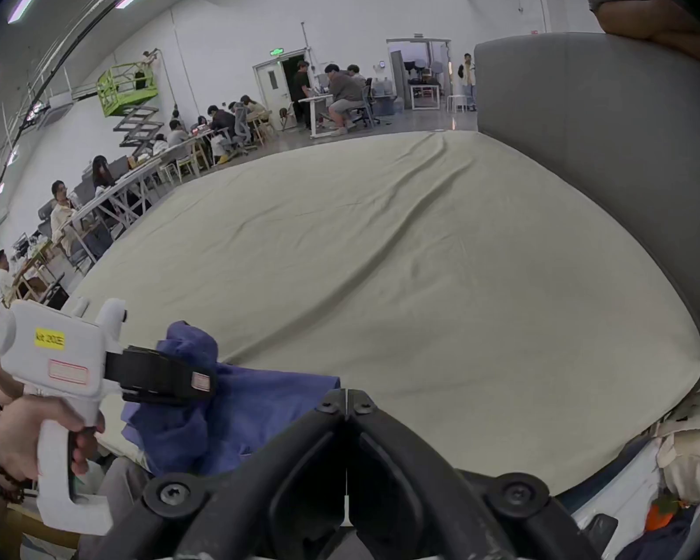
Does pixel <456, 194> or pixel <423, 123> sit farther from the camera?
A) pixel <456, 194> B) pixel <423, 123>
B
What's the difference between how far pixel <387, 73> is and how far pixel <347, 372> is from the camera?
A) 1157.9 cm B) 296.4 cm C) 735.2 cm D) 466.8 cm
D
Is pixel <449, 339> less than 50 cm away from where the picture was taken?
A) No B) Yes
B
